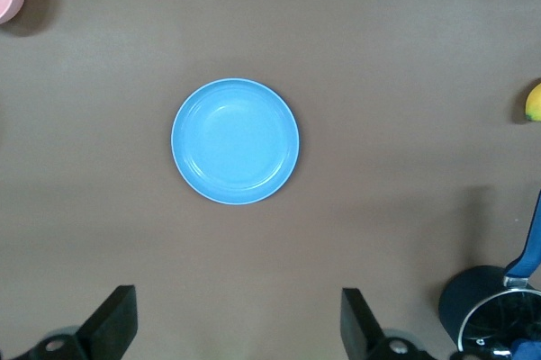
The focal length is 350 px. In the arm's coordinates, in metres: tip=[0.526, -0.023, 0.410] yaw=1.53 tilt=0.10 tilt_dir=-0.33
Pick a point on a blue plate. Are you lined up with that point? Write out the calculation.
Blue plate: pixel (236, 141)
Going straight down, the gripper lands at: (262, 154)
Offset right in the picture ≈ -0.042 m
Offset up in the picture ≈ 0.020 m
Picture right, in the arm's axes = (cos(yaw), sin(yaw)) = (cos(1.53), sin(1.53)) = (0.041, 0.999)
Picture up, in the arm's axes = (-sin(yaw), cos(yaw)) = (-0.999, 0.041)
Move = offset right · picture right + offset up · picture up = -0.042 · (0.041, 0.999) + 0.020 · (-0.999, 0.041) = (-0.022, -0.041) m
Target = tip + move = (0.526, -0.023) + (-0.022, -0.041) = (0.504, -0.064) m
Length of the move = √((-0.022)² + (-0.041)²) = 0.047 m
Lined up (within 0.02 m)? 0.047 ≥ 0.02, so no
